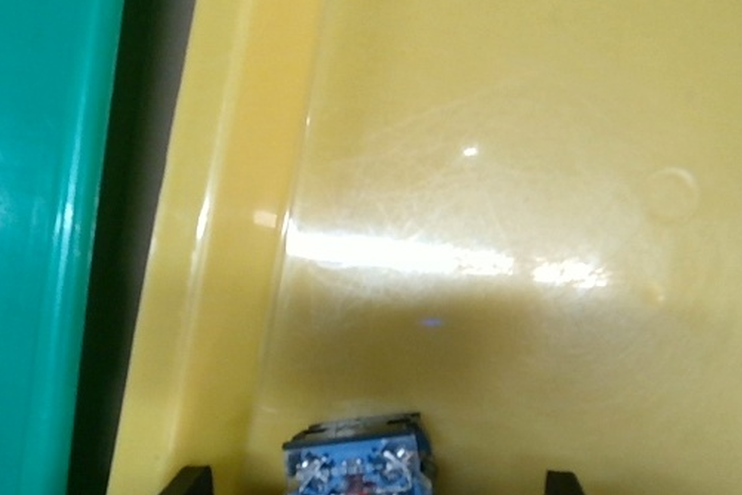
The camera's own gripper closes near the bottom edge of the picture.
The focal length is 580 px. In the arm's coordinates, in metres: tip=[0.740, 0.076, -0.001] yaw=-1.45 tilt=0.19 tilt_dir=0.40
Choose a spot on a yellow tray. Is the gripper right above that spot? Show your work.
Yellow tray: at (533, 184)
Going straight down, the gripper lands at: (383, 485)
Gap right in the picture ≈ 0.045 m
Gap up in the picture ≈ 0.085 m
Picture right, in the arm's axes = (cos(yaw), sin(yaw)) = (cos(-1.45), sin(-1.45)) = (0.121, -0.993)
Picture up, in the arm's axes = (-sin(yaw), cos(yaw)) = (0.993, 0.121)
Move = gap right × picture right + gap up × picture up = 0.045 × (0.121, -0.993) + 0.085 × (0.993, 0.121) = (0.090, -0.034) m
Target = tip + move = (0.740, 0.076) + (0.090, -0.034) = (0.830, 0.042) m
Length of the move = √(0.090² + (-0.034)²) = 0.096 m
Lined up (within 0.02 m)? 0.096 ≥ 0.02, so no
